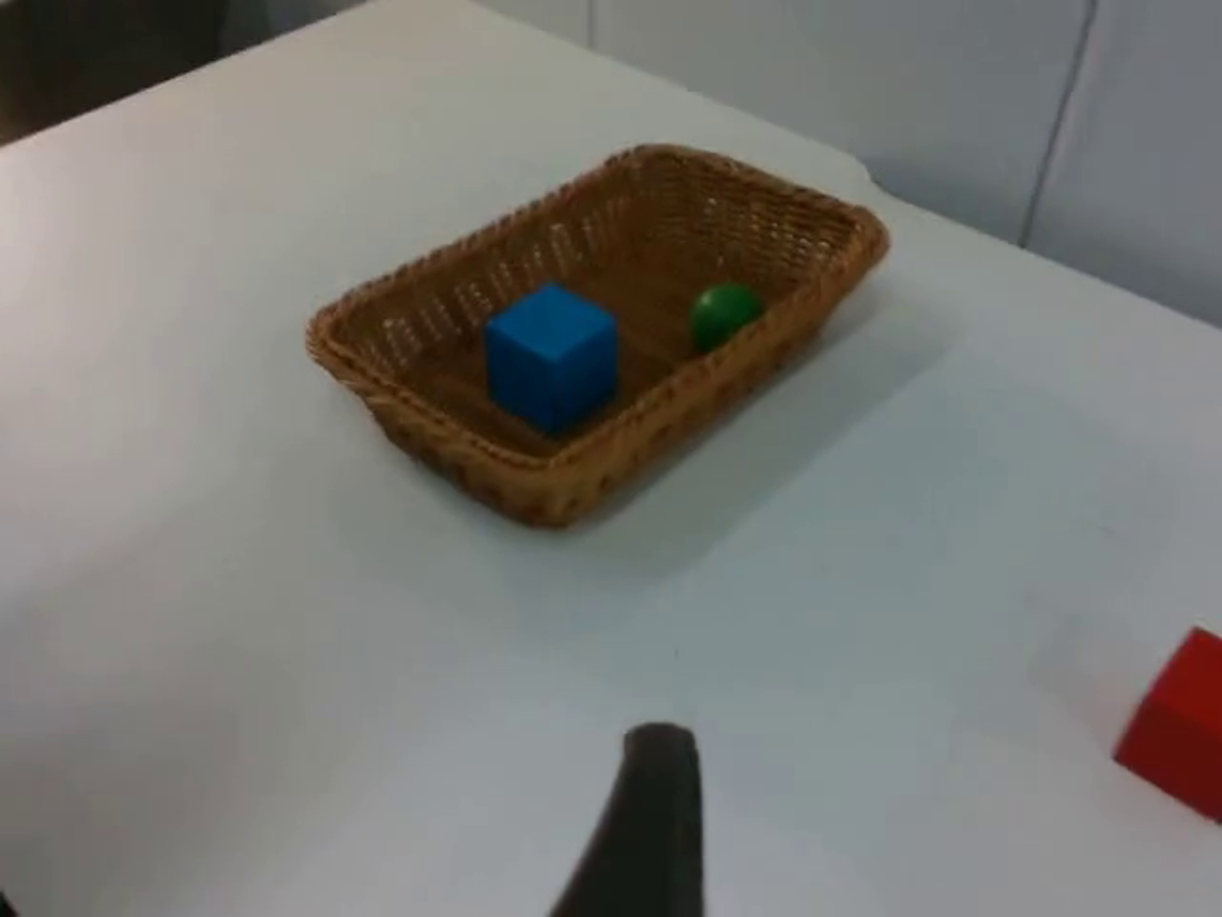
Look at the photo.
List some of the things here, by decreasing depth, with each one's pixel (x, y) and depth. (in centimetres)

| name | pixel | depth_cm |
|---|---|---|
| brown wicker basket | [640, 234] | 74.4 |
| green ball | [722, 310] | 63.1 |
| blue cube | [552, 356] | 57.4 |
| red cube | [1173, 740] | 45.3 |

